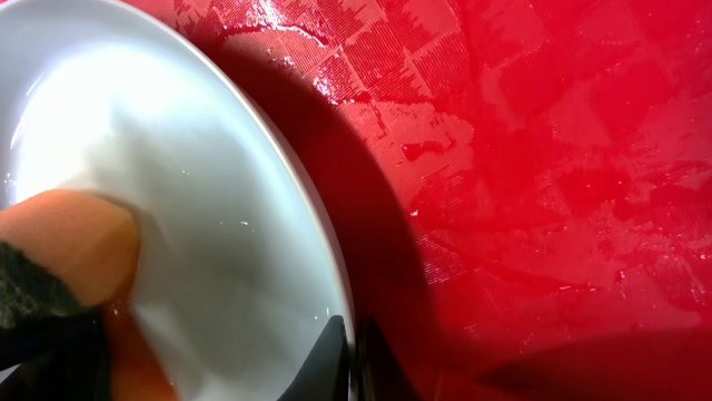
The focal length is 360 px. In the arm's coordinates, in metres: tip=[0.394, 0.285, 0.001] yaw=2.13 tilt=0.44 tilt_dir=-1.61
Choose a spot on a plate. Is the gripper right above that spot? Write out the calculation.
Plate: at (131, 127)
Spot straight below the gripper: (358, 322)
Error right in the picture ≈ -0.078 m
Error up in the picture ≈ 0.052 m
Picture right, in the arm's axes = (cos(yaw), sin(yaw)) = (cos(2.13), sin(2.13)) = (-0.531, 0.848)
Picture up, in the arm's axes = (-sin(yaw), cos(yaw)) = (-0.848, -0.531)
Move = error right * picture right + error up * picture up = -0.078 * (-0.531, 0.848) + 0.052 * (-0.848, -0.531) = (-0.003, -0.094) m
Target = tip + move = (0.394, 0.285) + (-0.003, -0.094) = (0.391, 0.191) m
Distance to move = sqrt((-0.003)^2 + (-0.094)^2) = 0.094 m
Lined up (within 0.02 m)? 0.094 >= 0.02, so no
